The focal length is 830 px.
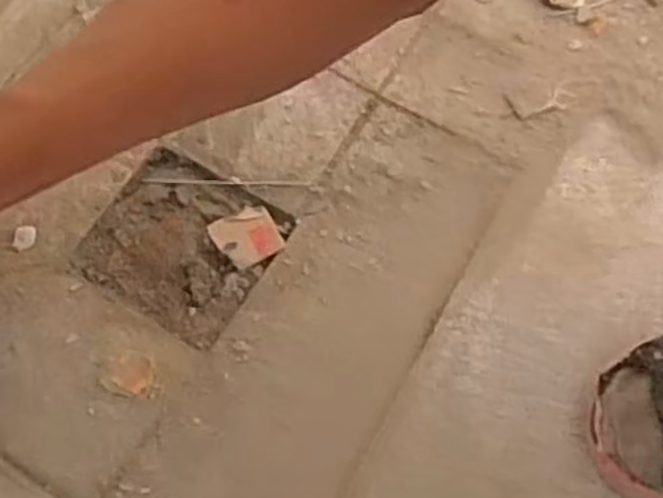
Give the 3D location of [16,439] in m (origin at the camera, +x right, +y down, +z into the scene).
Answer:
(-0.171, 0.104, 0.441)

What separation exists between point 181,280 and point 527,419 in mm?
218

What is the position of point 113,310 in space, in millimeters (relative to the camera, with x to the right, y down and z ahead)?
(-131, 37, 489)

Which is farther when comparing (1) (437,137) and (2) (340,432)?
(1) (437,137)

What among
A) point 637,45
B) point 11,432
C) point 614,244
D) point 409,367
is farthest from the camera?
point 637,45

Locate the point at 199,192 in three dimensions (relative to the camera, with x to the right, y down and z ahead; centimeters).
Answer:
(-8.6, -3.7, 53.7)

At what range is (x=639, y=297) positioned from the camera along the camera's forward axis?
0.526 meters

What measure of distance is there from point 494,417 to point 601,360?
0.076 metres

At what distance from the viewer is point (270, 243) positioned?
1.707 ft

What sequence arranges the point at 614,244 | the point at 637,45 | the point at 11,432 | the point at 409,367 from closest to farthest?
the point at 11,432 → the point at 409,367 → the point at 614,244 → the point at 637,45

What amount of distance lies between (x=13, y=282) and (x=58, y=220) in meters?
0.048

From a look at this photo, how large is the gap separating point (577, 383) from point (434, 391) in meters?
0.083

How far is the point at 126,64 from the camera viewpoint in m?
0.343

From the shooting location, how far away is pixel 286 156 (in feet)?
1.795

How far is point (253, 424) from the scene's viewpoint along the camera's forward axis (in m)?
0.465

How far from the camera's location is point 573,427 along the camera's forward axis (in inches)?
19.03

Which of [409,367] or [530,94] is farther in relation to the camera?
[530,94]

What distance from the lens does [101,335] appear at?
47.9cm

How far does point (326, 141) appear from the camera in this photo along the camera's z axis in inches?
21.78

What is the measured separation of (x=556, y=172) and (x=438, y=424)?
0.621 ft

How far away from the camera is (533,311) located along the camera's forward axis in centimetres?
51.3

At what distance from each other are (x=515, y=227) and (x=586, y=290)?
0.057m
